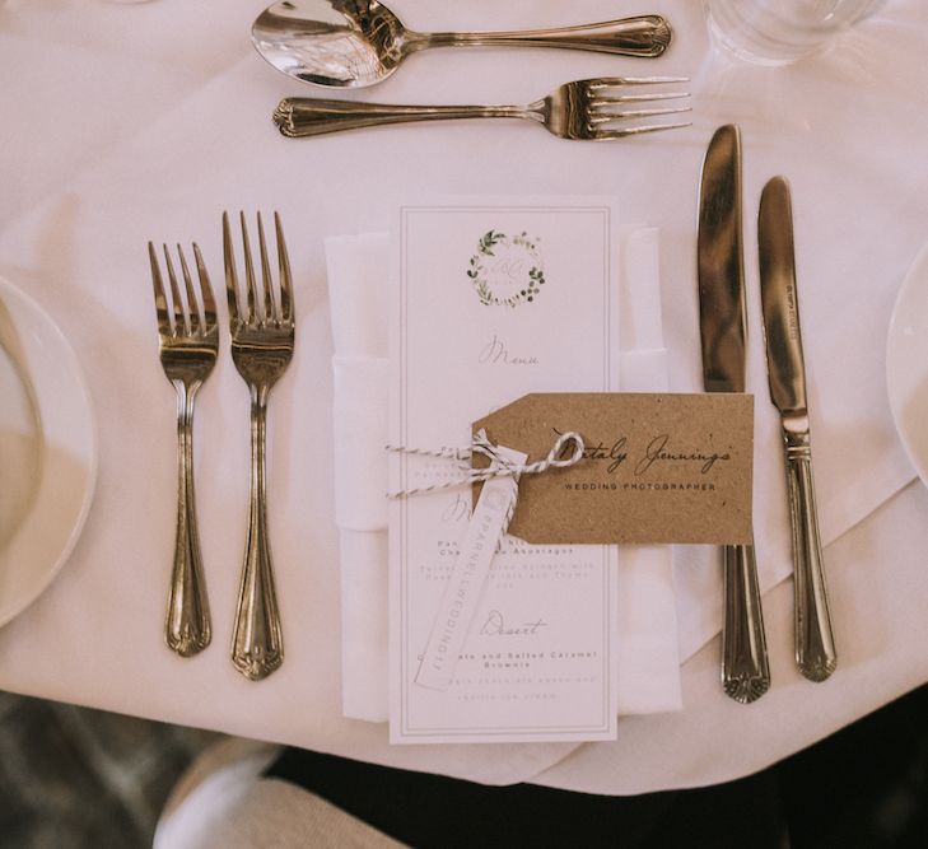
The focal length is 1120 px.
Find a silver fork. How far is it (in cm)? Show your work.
Pixel: (257, 373)
Edge pixels: (257, 217), (257, 679)
Span in pixels = 679 - 217 = 462 px
Real span ≈ 19.7 cm
Distance = focal length · real span / span in pixels = 1120 · 19.7 / 462 = 47.8 cm
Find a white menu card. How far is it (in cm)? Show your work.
Pixel: (446, 381)
Edge pixels: (495, 740), (499, 201)
Span in pixels = √((499 - 495)² + (740 - 201)²) = 539 px
Real span ≈ 22.1 cm
Distance = focal length · real span / span in pixels = 1120 · 22.1 / 539 = 45.9 cm
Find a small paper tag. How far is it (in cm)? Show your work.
Pixel: (634, 469)
Edge pixels: (474, 461), (751, 471)
Span in pixels = √((751 - 474)² + (471 - 461)²) = 277 px
Real span ≈ 11.3 cm
Distance = focal length · real span / span in pixels = 1120 · 11.3 / 277 = 45.7 cm
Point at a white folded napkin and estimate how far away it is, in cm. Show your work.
Pixel: (368, 483)
Edge pixels: (326, 242), (620, 712)
Span in pixels = √((620 - 326)² + (712 - 242)²) = 554 px
Real span ≈ 22.9 cm
Distance = focal length · real span / span in pixels = 1120 · 22.9 / 554 = 46.3 cm
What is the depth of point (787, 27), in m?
0.49
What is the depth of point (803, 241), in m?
0.49
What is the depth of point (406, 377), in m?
0.46
